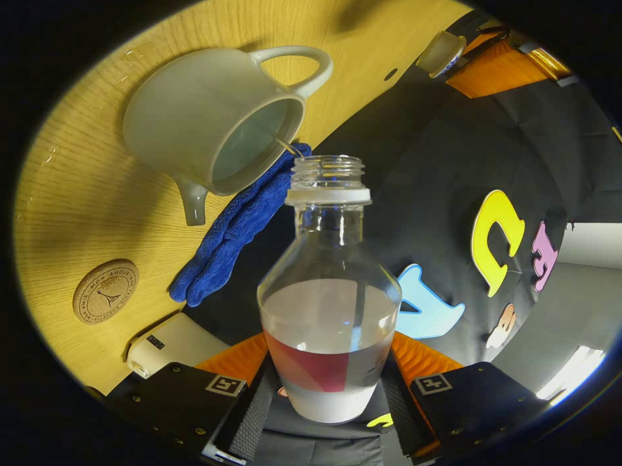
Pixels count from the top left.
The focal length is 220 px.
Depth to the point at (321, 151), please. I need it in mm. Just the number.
434
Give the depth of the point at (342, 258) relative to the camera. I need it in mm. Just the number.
81
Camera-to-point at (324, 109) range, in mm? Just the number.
319
